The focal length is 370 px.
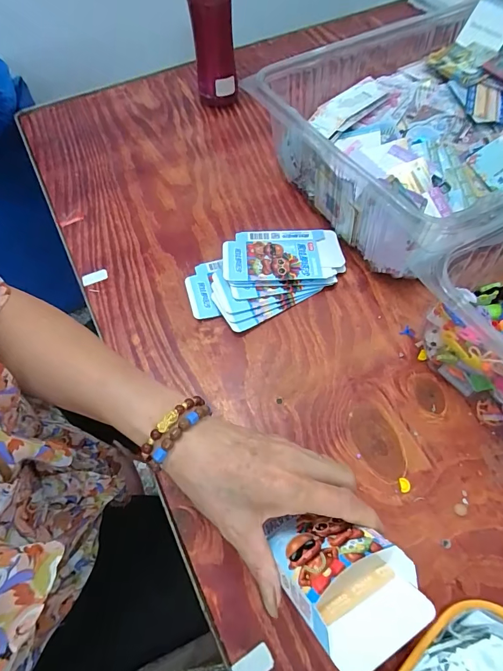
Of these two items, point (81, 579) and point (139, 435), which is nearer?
point (139, 435)

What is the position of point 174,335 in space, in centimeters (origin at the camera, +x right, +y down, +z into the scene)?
(-9.1, 0.0, 44.1)

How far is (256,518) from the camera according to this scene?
24.3cm

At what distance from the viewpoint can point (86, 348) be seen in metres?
0.299

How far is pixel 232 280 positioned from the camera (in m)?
0.445

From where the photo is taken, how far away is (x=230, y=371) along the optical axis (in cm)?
41.5

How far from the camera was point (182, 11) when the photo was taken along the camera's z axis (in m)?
0.602

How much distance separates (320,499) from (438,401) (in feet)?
0.703

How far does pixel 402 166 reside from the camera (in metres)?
0.456

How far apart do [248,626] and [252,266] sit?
35.6cm

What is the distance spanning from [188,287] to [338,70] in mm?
423

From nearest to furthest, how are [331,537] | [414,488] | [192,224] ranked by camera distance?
[331,537] → [414,488] → [192,224]

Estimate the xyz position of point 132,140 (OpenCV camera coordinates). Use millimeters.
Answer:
(-203, -332, 629)

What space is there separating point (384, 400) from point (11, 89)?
794 millimetres

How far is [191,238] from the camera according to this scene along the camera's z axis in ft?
1.696

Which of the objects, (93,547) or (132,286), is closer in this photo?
(93,547)

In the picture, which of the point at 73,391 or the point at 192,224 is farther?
the point at 192,224

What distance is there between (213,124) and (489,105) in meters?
0.425

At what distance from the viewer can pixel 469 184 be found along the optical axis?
45.0cm

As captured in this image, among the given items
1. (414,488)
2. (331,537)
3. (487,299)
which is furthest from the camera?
(487,299)

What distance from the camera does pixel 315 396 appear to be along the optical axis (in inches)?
15.59

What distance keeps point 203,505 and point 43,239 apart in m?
0.684

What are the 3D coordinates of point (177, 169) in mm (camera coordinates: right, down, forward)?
(-120, -266, 594)
